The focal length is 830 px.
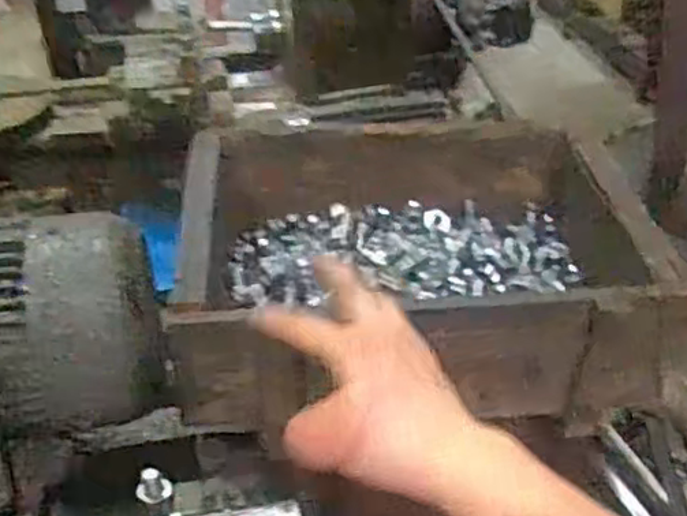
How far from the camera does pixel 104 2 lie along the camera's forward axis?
9.056 ft

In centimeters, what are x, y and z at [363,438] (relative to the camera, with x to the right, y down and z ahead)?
(1.0, 8.7, 39.4)

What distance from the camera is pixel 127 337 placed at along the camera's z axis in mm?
716

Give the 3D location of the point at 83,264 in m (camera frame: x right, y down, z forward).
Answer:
(-0.218, 0.007, 0.714)

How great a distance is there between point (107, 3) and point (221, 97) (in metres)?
1.689

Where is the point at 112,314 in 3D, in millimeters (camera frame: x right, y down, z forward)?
(-196, 49, 716)

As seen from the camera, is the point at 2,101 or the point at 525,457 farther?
the point at 2,101

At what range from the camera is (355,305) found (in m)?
0.458

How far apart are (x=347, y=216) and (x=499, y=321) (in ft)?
0.734

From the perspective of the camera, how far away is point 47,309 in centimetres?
70.0

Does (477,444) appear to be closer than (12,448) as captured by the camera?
Yes

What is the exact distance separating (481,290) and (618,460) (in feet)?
0.901

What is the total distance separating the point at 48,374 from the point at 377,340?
0.379 metres

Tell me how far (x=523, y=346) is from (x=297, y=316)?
278mm

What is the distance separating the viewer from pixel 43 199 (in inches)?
54.10

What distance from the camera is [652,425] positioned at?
0.884 metres

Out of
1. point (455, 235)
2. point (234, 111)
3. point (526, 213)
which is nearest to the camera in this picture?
point (455, 235)

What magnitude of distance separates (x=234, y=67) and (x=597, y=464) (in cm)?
89.8

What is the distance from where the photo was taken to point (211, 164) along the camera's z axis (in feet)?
2.571

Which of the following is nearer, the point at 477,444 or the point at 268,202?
the point at 477,444

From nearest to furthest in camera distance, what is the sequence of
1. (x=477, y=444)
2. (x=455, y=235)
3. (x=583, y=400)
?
(x=477, y=444), (x=583, y=400), (x=455, y=235)

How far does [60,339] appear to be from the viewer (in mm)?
705

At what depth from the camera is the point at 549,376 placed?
66.0 cm
